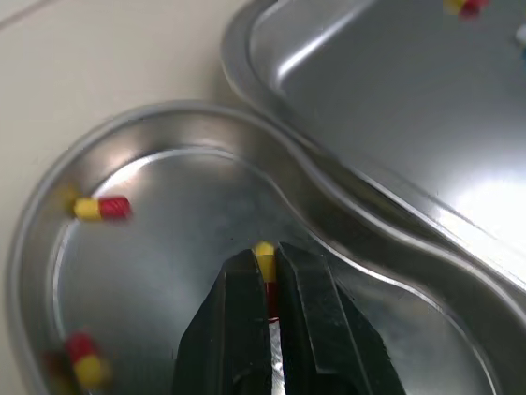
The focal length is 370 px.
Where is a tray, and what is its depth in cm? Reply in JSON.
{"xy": [215, 182], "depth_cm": 14.9}
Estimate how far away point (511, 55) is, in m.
0.194
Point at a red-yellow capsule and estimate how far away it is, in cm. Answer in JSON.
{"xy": [107, 208], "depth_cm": 13.7}
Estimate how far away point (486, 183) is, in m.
0.155
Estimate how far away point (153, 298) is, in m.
0.130
